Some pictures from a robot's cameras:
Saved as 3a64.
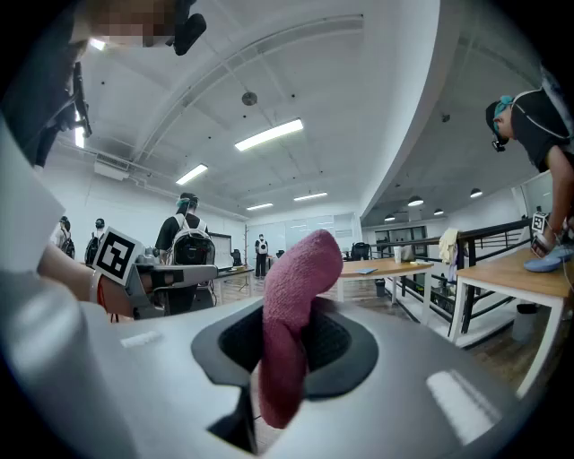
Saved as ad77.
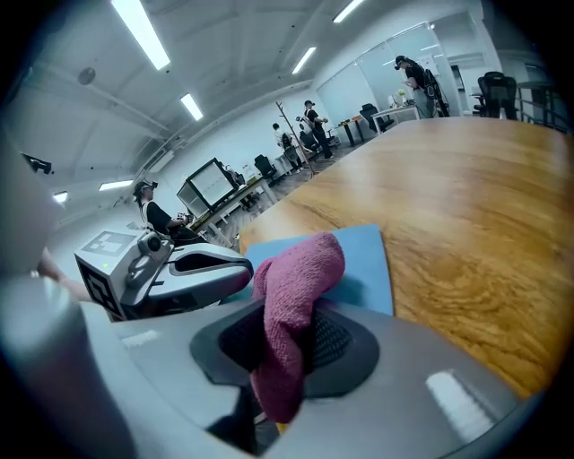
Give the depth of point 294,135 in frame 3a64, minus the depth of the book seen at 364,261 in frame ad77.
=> 9 feet
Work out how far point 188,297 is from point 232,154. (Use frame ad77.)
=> 17 feet
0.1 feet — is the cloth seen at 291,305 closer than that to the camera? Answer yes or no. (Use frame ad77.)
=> no
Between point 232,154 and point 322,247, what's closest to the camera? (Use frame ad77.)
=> point 322,247
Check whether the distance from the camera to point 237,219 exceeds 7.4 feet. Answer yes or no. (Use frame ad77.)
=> yes
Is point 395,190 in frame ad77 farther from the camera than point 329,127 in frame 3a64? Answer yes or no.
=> no
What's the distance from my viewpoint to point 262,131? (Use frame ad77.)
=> 13 feet
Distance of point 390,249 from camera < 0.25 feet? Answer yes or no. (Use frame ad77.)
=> no
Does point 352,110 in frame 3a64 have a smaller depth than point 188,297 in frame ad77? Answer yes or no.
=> no
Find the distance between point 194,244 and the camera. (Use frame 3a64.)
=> 3 feet
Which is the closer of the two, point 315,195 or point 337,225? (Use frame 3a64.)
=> point 315,195
